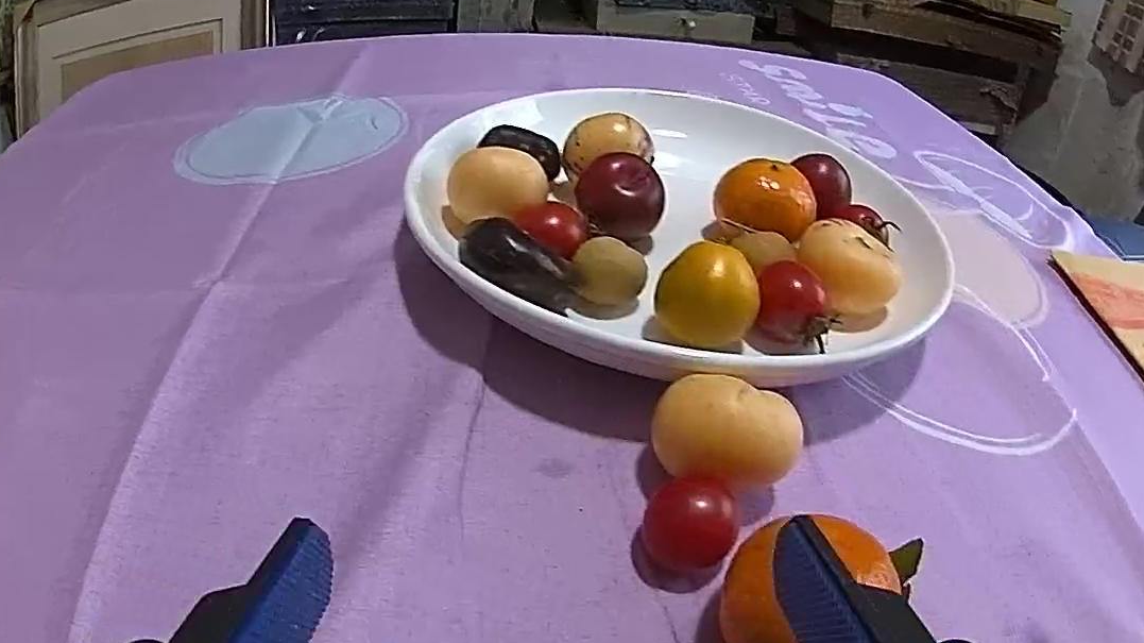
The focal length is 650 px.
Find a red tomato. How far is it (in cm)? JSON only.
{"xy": [689, 529], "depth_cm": 16.6}
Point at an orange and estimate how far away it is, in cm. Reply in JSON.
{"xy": [761, 193], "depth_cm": 27.2}
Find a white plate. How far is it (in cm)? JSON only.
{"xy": [701, 136], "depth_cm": 37.7}
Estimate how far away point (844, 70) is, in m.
0.673
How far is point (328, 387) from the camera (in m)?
0.226
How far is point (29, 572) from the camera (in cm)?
15.0
